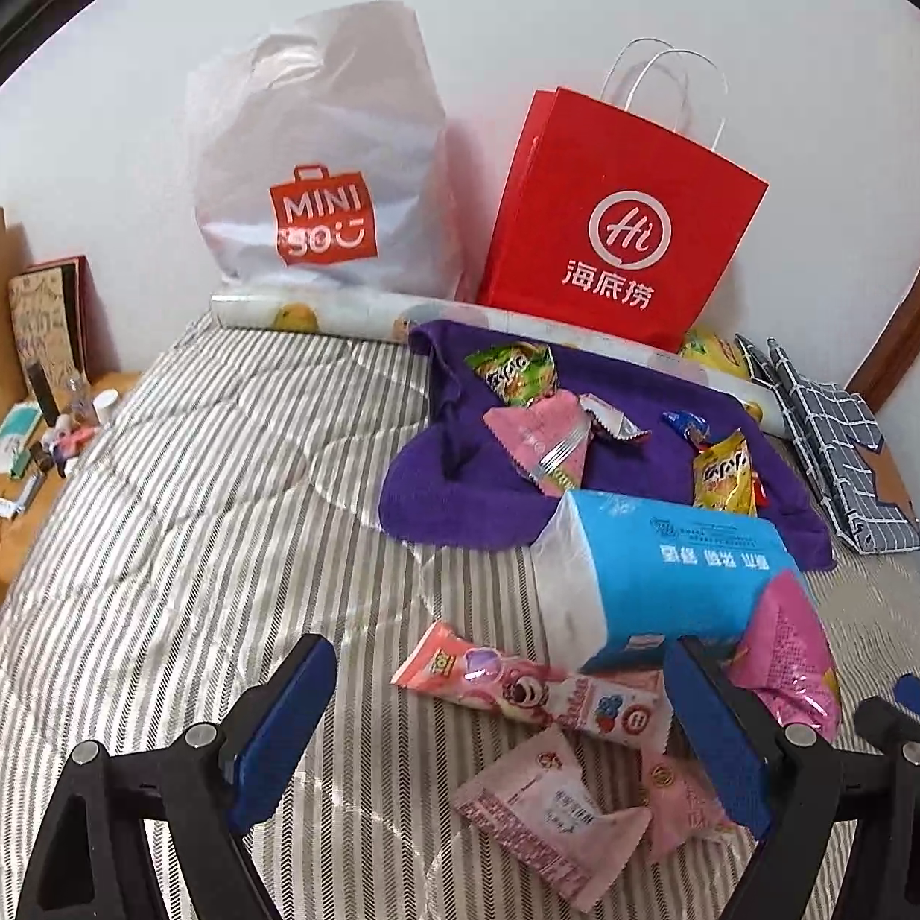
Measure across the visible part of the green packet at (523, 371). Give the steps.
Actual span ~ 5.5 cm
Endpoints: (487, 384), (554, 361)
Span in pixels = sqrt((554 - 487)**2 + (384 - 361)**2) = 71 px
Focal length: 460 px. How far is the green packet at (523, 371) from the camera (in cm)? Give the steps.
Distance from the camera = focal length * actual span / span in pixels = 460 * 5.5 / 71 = 35.6 cm
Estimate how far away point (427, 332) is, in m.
0.34
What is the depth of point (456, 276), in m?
0.41
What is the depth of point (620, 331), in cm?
45.0
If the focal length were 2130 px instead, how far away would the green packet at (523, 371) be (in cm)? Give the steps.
Distance from the camera = focal length * actual span / span in pixels = 2130 * 5.5 / 71 = 165.0 cm
